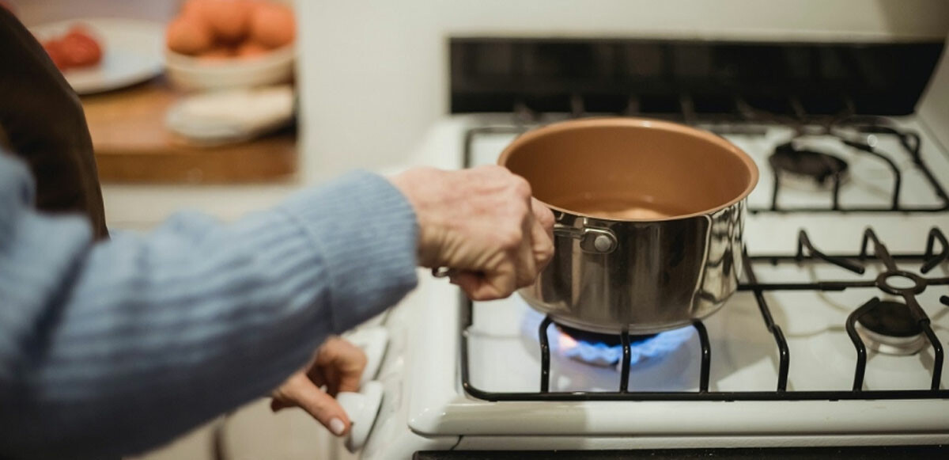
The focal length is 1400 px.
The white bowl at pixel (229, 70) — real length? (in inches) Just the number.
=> 6.4
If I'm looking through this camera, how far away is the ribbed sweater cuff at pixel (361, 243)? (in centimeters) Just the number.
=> 97.5
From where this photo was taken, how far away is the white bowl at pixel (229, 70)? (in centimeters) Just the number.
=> 178.9
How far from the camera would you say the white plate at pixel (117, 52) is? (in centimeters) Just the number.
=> 192.8
